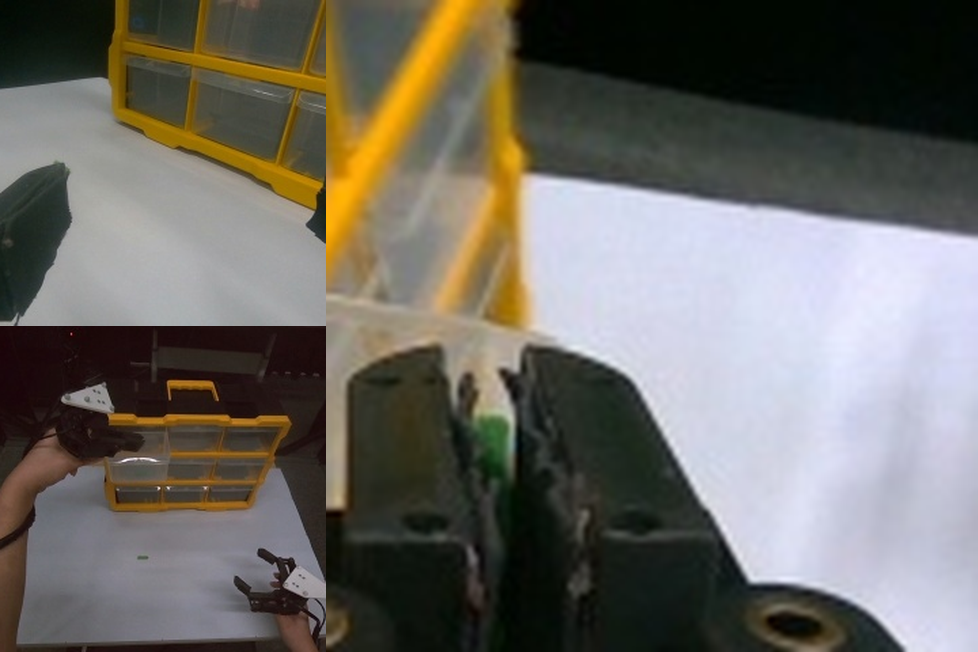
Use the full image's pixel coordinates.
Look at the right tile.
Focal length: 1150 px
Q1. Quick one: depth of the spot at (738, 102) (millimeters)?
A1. 1653

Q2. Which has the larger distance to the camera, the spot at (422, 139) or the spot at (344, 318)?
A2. spot at (422, 139)

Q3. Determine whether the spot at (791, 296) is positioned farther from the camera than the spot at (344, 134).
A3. yes

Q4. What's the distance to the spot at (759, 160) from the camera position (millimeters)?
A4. 1582

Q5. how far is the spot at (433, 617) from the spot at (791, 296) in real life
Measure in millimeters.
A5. 534

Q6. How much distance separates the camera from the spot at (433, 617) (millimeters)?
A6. 78

